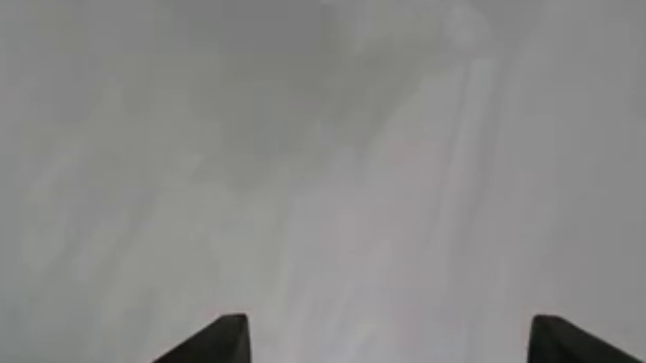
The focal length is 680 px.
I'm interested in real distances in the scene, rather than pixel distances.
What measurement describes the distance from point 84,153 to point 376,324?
4.49 inches

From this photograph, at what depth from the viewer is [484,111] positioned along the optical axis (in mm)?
274

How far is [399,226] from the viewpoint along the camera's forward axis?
0.246m

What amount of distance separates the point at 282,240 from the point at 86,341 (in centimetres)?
7.1

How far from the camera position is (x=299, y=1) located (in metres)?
0.271

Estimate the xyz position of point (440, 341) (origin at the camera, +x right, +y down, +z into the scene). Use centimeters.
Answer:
(4.1, 5.6, 23.3)

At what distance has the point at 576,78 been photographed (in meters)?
0.292

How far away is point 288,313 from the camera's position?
22.3cm

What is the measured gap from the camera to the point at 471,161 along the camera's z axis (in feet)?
0.864

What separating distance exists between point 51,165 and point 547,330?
0.177m

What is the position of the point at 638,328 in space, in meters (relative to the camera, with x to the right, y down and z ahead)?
(0.122, 0.057, 0.255)

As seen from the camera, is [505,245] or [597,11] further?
[597,11]

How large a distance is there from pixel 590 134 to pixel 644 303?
7.3cm

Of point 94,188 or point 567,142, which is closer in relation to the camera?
point 94,188

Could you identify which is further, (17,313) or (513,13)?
(513,13)

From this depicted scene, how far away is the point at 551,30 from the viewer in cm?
29.8

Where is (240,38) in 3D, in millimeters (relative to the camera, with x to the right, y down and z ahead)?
(-31, -53, 258)

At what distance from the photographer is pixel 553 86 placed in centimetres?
28.8

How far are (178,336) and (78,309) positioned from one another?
32mm

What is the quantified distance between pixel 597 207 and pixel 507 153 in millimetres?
43

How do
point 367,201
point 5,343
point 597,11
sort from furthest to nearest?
point 597,11, point 367,201, point 5,343

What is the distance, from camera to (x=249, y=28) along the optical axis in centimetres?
26.0

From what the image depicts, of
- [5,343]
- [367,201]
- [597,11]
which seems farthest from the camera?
[597,11]
